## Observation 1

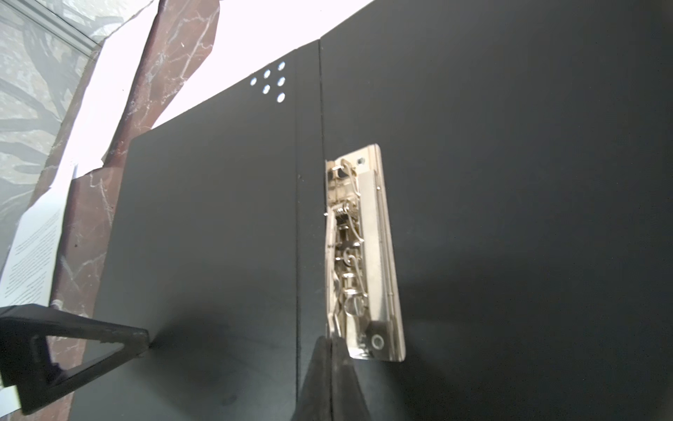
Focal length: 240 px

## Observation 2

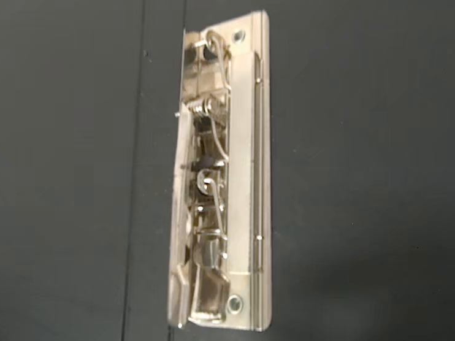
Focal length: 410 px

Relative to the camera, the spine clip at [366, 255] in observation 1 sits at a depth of 11.9cm.
